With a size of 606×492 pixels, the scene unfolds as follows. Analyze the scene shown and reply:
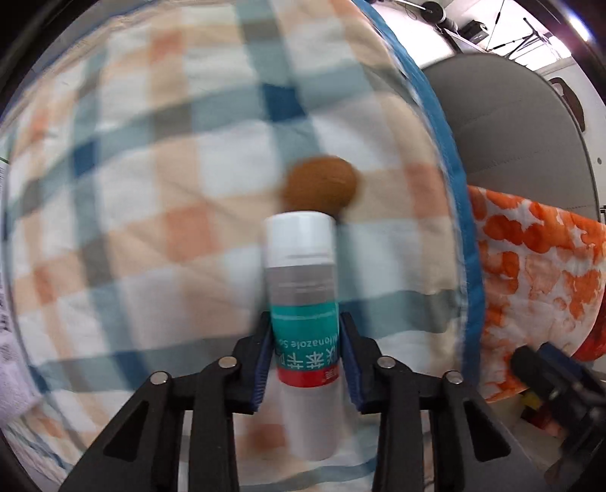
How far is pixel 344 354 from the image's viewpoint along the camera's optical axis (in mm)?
99

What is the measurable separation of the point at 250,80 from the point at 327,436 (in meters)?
0.212

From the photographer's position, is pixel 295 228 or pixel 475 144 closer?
pixel 295 228

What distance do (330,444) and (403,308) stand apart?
94 mm

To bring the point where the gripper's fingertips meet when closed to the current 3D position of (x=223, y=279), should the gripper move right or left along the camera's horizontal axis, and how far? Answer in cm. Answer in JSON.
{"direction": "left", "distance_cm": 4.2}

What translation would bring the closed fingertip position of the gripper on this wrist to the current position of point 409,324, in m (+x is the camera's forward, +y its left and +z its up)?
(0.001, -0.066, -0.007)

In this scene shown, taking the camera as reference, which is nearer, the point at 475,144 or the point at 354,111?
the point at 354,111

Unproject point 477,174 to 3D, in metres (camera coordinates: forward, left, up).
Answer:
(0.172, -0.172, 0.083)

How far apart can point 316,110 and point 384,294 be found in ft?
0.378

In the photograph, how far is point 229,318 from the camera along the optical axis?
119mm

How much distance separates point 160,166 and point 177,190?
0.062ft

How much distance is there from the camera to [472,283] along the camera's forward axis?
13.7 centimetres

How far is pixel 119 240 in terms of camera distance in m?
0.102

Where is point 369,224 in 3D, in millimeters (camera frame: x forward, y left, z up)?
(124, -36, 19)

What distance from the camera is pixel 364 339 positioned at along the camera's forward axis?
0.097 metres

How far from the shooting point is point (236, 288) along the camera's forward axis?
0.390 ft

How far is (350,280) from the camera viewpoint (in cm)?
12.7

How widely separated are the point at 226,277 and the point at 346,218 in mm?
71

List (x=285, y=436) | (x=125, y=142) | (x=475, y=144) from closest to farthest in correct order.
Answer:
(x=125, y=142) → (x=285, y=436) → (x=475, y=144)

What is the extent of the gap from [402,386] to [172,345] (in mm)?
120

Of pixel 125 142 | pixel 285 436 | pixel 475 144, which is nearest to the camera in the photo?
pixel 125 142

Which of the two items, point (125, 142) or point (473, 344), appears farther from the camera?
point (473, 344)

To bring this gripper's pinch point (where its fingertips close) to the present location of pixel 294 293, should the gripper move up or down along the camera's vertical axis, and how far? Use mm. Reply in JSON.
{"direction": "up", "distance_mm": 20}

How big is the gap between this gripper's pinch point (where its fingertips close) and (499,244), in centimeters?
20.7

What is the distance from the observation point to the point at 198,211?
0.112 m

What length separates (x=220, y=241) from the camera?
115 mm

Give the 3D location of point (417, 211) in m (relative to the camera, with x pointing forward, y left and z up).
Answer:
(0.121, -0.066, 0.027)
